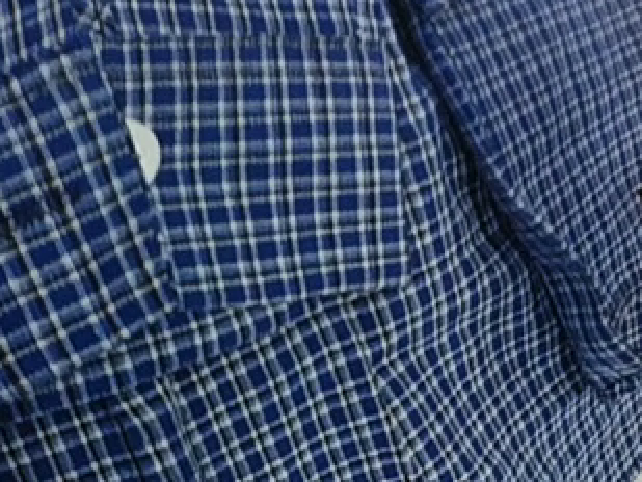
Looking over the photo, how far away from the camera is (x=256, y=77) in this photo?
13.0 centimetres

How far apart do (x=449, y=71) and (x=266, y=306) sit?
0.07 meters

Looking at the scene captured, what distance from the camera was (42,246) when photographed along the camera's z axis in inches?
4.22

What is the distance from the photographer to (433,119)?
0.507 feet

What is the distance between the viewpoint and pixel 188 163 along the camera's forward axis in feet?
0.41

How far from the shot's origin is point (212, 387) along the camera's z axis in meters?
0.13

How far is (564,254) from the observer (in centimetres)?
16.5

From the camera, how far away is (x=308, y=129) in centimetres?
13.5

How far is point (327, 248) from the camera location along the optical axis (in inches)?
5.47

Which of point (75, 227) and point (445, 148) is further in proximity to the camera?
point (445, 148)

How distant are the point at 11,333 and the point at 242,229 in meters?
0.05

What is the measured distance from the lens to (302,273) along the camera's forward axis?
13.6 cm

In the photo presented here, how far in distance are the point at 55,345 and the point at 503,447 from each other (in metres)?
0.12

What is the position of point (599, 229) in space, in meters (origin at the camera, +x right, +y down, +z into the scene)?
(0.079, -0.004, 0.188)

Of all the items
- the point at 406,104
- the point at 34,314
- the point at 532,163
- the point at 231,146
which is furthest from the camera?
the point at 532,163

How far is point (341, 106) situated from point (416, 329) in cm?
5.3

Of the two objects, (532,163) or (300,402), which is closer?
(300,402)

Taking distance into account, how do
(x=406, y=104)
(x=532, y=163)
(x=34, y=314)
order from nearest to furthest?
(x=34, y=314) < (x=406, y=104) < (x=532, y=163)

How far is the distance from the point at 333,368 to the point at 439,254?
0.116 ft

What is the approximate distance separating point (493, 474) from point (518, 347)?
0.04m

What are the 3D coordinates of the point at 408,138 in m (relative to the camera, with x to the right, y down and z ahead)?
(0.019, -0.022, 0.148)

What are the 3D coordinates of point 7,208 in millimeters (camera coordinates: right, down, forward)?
(-50, -6, 105)
